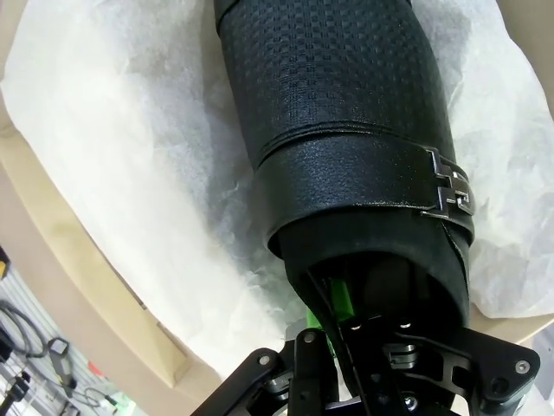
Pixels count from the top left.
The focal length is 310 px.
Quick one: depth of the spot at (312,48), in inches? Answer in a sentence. The spot at (312,48) has a depth from the camera of 3.5 inches.
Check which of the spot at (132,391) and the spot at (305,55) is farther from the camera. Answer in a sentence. Between the spot at (132,391) and the spot at (305,55), the object deeper in the scene is the spot at (132,391).
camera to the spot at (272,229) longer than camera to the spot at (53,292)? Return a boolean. False
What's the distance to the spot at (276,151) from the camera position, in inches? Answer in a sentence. Seen from the camera, the spot at (276,151) lies at a depth of 3.8 inches.
